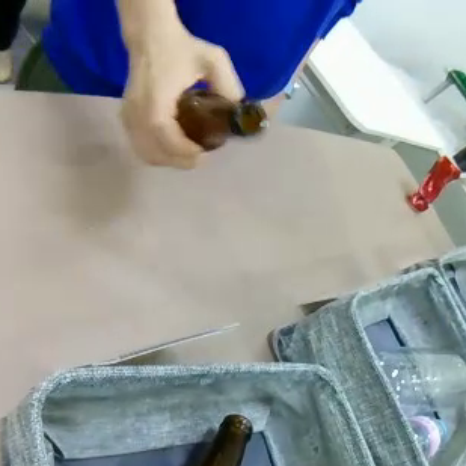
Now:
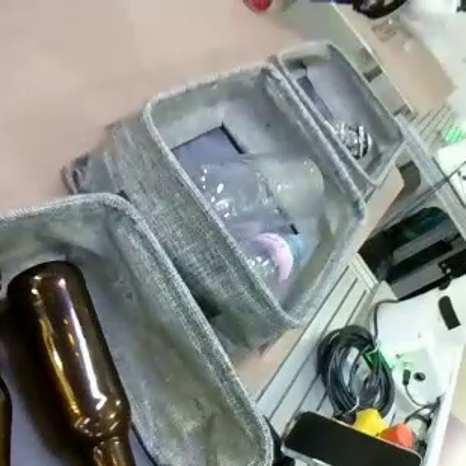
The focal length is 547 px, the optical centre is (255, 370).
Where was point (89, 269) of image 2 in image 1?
[286, 421]
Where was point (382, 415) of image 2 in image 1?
out of view
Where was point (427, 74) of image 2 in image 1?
out of view
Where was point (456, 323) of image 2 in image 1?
out of view
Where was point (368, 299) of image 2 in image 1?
out of view
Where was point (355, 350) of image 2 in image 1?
out of view
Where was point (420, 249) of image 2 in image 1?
out of view
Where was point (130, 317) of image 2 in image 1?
out of view
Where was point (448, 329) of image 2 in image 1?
out of view
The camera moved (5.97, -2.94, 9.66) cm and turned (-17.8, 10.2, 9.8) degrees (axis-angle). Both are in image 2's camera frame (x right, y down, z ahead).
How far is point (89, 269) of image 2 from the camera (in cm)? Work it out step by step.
In image 1: (286, 421)
Lens distortion: too large to triangulate
Estimated depth ≈ 38.9 cm
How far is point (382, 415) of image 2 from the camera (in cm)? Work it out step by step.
In image 1: out of view, so can't triangulate
Estimated depth ≈ 84.7 cm
